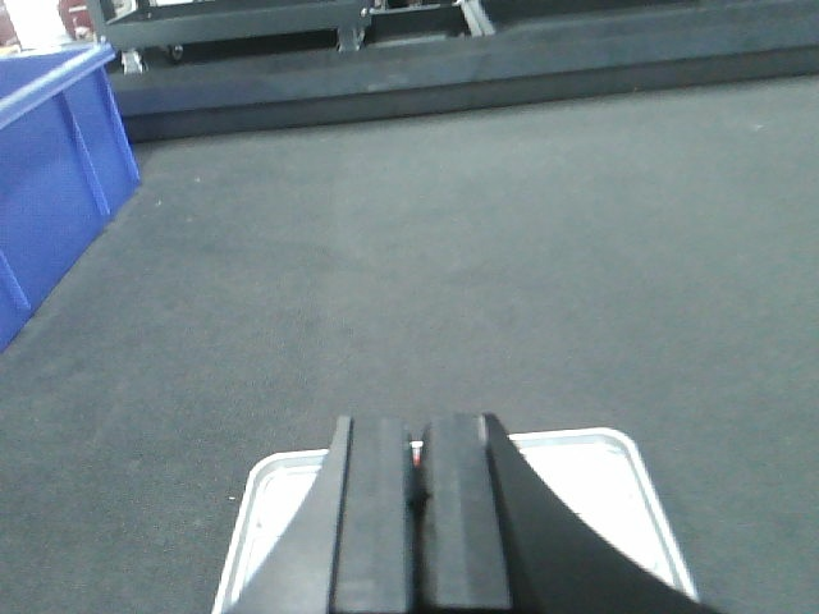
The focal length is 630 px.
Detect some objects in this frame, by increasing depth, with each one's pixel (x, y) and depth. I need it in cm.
1. white tray: [599, 473]; 37.0 cm
2. blue plastic bin: [68, 165]; 64.8 cm

